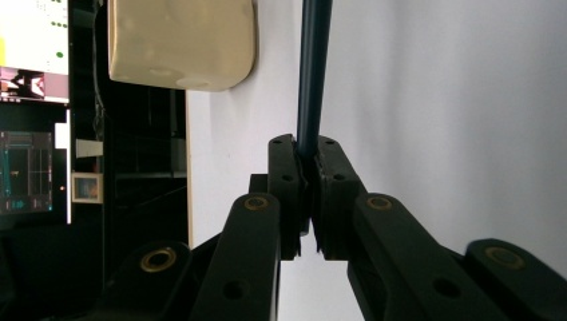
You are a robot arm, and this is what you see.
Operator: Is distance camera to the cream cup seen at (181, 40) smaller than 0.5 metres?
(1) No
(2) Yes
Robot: (2)
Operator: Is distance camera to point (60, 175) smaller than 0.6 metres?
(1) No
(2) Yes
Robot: (1)
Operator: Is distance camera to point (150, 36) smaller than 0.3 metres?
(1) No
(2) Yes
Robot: (2)
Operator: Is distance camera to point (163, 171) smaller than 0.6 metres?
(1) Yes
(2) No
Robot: (2)
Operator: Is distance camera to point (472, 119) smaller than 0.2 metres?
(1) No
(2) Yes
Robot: (2)
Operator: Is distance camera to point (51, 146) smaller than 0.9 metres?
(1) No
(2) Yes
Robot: (1)
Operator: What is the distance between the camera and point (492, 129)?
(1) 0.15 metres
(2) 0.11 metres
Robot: (2)
